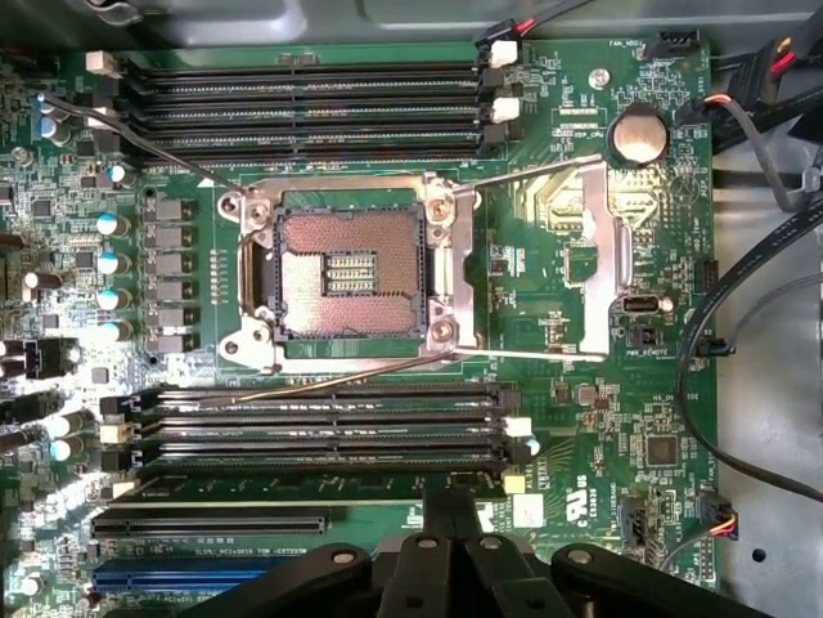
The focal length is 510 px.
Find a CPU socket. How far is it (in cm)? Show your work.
Pixel: (358, 271)
Edges: (238, 276), (463, 272)
Size in pixels = √((463 - 238)² + (276 - 272)²) = 225 px
True size ≈ 8.5 cm
Distance = focal length × true size / size in pixels = 510 × 8.5 / 225 = 19.3 cm
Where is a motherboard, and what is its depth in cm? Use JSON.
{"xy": [502, 308], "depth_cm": 20.0}
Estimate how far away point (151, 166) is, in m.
0.199
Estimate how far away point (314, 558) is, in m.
0.097
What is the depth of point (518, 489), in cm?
17.9
